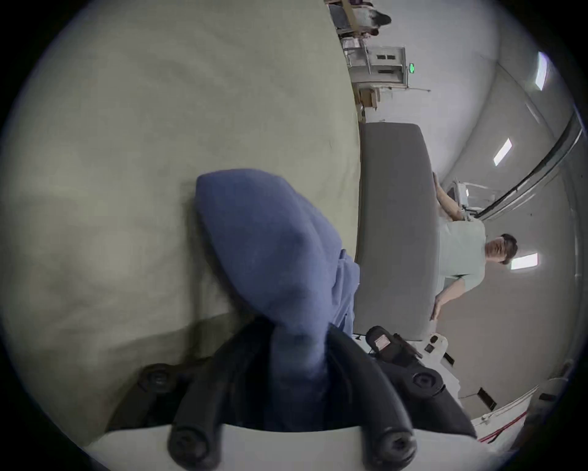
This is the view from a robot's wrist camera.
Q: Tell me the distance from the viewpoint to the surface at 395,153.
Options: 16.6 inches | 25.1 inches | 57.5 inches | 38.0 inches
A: 38.0 inches
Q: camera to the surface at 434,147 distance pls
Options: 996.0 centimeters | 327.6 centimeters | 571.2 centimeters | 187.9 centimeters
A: 571.2 centimeters
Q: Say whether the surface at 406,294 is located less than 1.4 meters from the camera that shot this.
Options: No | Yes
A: Yes
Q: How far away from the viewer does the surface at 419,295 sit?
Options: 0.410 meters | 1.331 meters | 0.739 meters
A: 0.739 meters
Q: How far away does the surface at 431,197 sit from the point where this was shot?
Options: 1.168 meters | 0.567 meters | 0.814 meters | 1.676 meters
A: 0.814 meters
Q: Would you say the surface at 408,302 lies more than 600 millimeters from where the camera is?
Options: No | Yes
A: Yes
